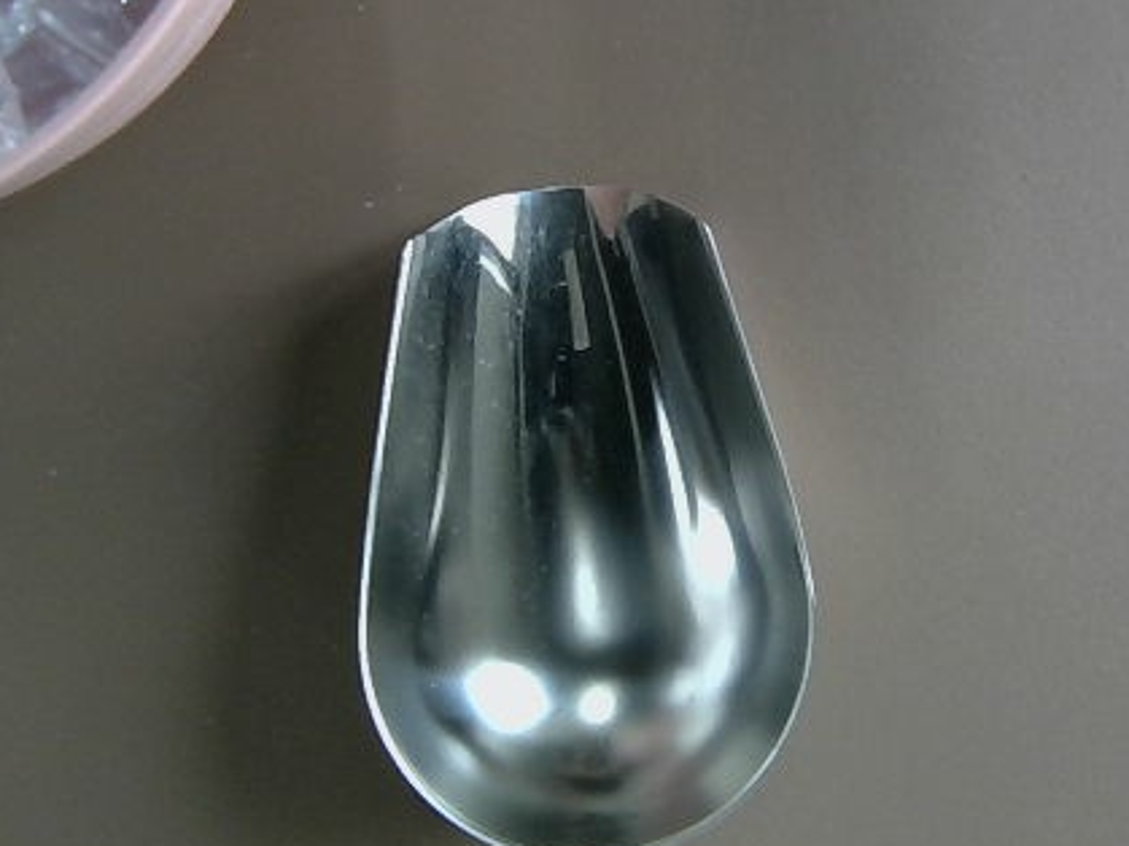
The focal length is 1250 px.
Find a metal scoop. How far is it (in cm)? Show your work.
Position in the image: (580, 564)
Edge pixels: (362, 577), (809, 577)
Size in pixels = 809 - 362 = 447 px
Real size: about 9.8 cm
Distance = focal length * real size / size in pixels = 1250 * 9.8 / 447 = 27.4 cm
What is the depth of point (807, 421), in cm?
31.3
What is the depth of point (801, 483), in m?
0.314
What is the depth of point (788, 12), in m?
0.308
